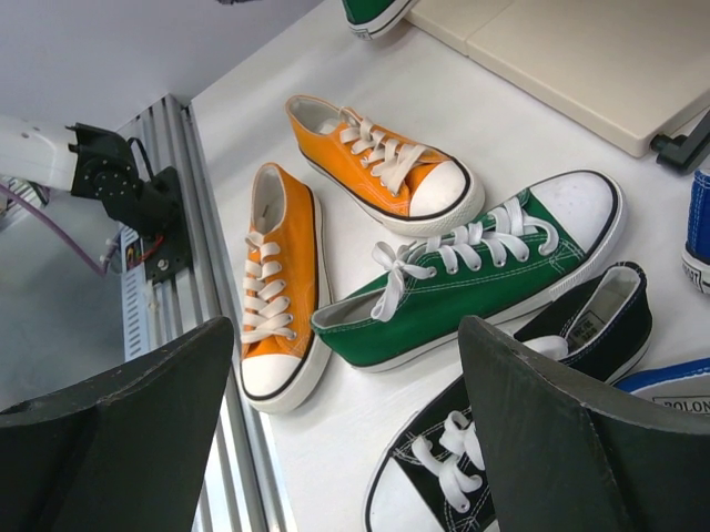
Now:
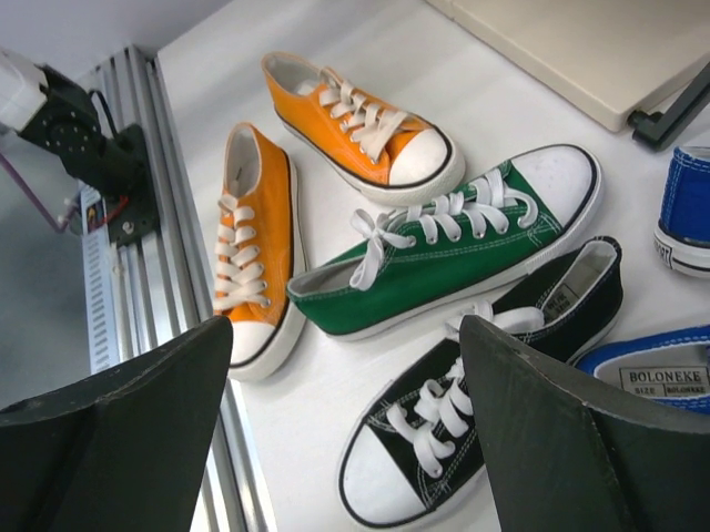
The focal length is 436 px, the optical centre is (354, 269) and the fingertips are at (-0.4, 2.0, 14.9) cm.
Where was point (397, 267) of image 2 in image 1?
[418, 298]
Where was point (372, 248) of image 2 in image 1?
[392, 280]
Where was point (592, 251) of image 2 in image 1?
[616, 276]
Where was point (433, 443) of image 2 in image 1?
[459, 477]
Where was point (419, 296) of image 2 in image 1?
[442, 326]
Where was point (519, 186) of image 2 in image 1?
[539, 214]
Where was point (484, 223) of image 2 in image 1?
[504, 251]
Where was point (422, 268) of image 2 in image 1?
[443, 298]
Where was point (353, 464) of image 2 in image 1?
[379, 499]
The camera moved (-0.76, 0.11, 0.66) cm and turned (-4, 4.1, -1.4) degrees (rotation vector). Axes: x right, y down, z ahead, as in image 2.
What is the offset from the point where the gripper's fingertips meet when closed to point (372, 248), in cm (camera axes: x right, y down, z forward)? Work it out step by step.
Match in image 1: (392, 280)
Lens distortion: small
Without the rotation = (392, 280) rotated by (4, -4.1, 1.4) degrees = (361, 250)
Shift in x = 361 - 372 = -11 px
Pixels from centre = 361 - 354 = 7 px
Depth = (focal length × move right - pixels from centre × move ahead) / shift = (436 × (-0.76) - 7 × 0.66) / (-11) = (-331.36 - 4.62) / (-11) = -335.98 / (-11) = 30.5 cm
Right of the camera = (x - centre x) × depth / focal length = (372 - 354) × 30.5 / 436 = 1.3 cm
Down from the camera = (y - centre y) × depth / focal length = (248 - 269) × 30.5 / 436 = -1.5 cm
Offset = (right, down, depth) - fingertips = (1.3, -1.5, 30.5) - (-0.4, 2.0, 14.9) = (1.7, -3.5, 15.6) cm
Is that point where the fingertips would close? no
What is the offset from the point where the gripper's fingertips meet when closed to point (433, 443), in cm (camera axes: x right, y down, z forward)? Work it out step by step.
Match in image 1: (459, 477)
Lens distortion: small
Without the rotation = (459, 477) rotated by (4, -4.1, 1.4) degrees = (419, 440)
Shift in x = 419 - 433 = -14 px
Pixels from centre = 419 - 354 = 65 px
Depth = (focal length × move right - pixels from centre × move ahead) / shift = (436 × (-0.76) - 65 × 0.66) / (-14) = (-331.36 - 42.9) / (-14) = -374.26 / (-14) = 26.7 cm
Right of the camera = (x - centre x) × depth / focal length = (433 - 354) × 26.7 / 436 = 4.8 cm
Down from the camera = (y - centre y) × depth / focal length = (443 - 269) × 26.7 / 436 = 10.7 cm
Offset = (right, down, depth) - fingertips = (4.8, 10.7, 26.7) - (-0.4, 2.0, 14.9) = (5.2, 8.7, 11.8) cm
Is that point where the fingertips would close? no
